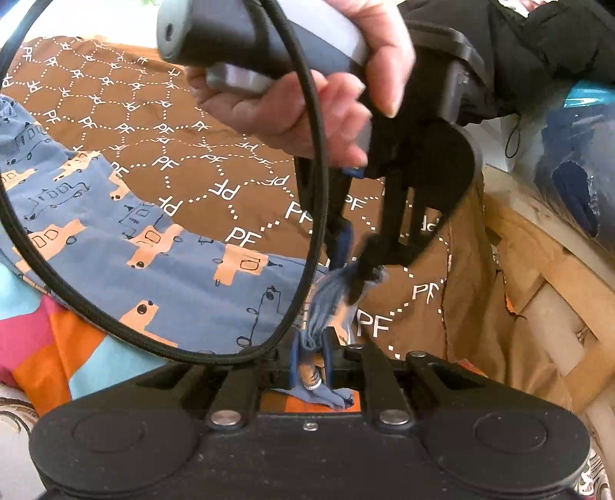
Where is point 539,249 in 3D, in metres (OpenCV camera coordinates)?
(0.339, -0.025, 0.329)

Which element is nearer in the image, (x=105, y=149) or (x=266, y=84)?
(x=266, y=84)

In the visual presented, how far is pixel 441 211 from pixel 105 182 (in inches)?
13.57

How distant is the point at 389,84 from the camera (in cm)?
9.4

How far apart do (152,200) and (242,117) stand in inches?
9.94

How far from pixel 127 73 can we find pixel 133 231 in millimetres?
468

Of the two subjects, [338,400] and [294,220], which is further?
[294,220]

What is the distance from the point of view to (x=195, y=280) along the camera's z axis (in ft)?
0.707

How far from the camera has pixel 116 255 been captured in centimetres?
19.6

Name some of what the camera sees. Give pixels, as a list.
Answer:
- black cable [319,185]
- pants [327,300]
- multicoloured sheet [50,346]

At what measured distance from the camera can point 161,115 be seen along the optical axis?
0.416 metres

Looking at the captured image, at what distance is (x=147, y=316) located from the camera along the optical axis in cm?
16.6

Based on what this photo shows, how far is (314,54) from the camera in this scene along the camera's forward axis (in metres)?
0.080

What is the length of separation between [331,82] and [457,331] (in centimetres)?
24.1

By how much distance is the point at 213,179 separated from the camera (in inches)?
13.02

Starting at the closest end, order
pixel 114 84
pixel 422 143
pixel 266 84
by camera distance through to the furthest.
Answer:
pixel 266 84 → pixel 422 143 → pixel 114 84

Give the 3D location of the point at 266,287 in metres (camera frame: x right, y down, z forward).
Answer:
(-0.037, 0.018, 0.240)

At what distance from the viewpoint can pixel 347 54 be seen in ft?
0.287
